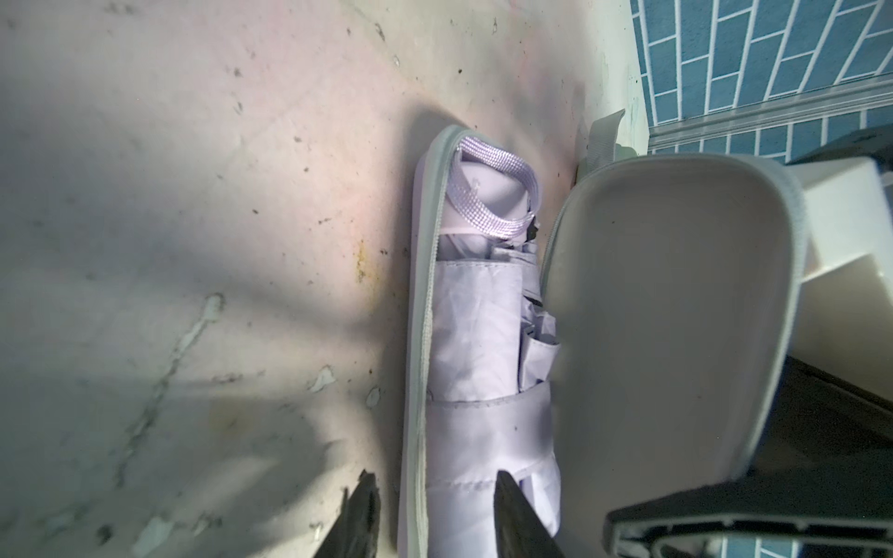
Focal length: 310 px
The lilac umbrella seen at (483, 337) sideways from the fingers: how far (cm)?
1.7 cm to the right

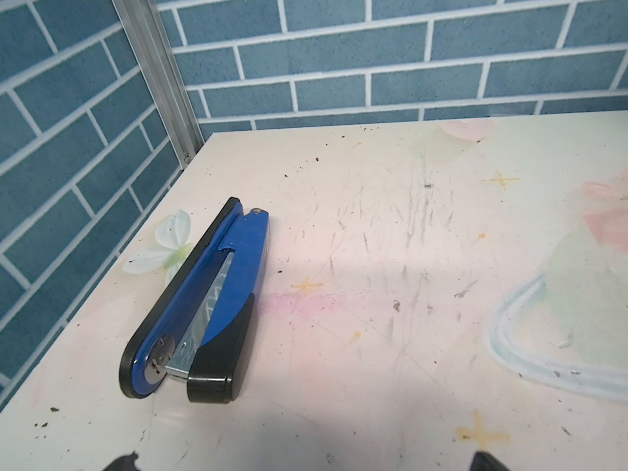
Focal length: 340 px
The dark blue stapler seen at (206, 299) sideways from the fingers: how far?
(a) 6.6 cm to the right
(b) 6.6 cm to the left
(b) 6.6 cm to the left

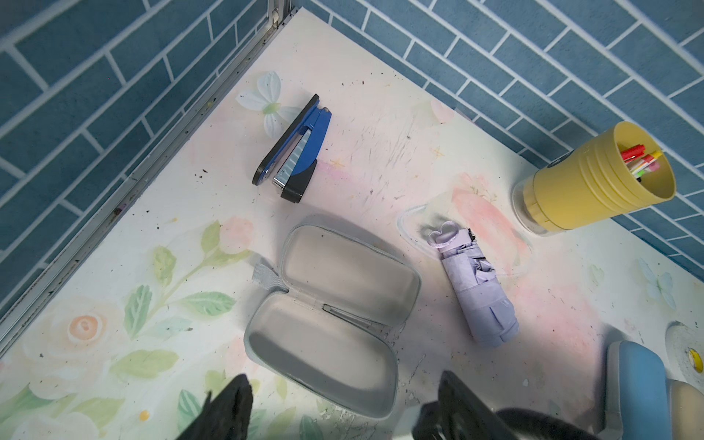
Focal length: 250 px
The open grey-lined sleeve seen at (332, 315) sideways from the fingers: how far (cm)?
1.5 cm to the left

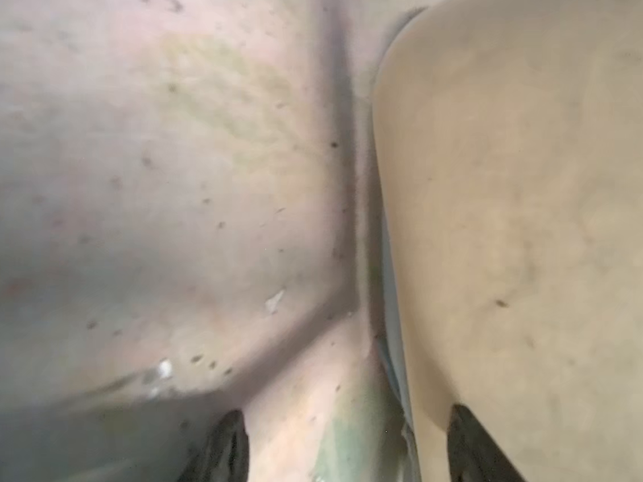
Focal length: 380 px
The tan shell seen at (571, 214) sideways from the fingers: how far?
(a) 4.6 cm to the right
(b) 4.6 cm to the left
(a) 4.6 cm to the right

